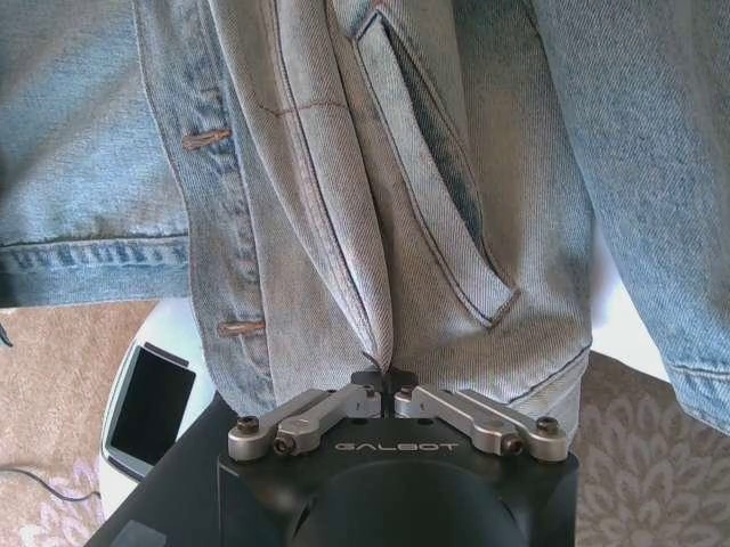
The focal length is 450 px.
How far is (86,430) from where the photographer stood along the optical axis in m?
0.996

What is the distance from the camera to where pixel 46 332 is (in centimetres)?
102.6

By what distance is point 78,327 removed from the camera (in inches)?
39.56

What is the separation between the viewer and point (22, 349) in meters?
1.039

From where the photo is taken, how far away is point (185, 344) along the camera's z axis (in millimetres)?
664

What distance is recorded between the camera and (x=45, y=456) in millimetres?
1019

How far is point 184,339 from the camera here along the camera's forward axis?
664 mm

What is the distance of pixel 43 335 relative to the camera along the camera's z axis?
1027 mm

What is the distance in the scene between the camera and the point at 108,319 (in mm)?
987
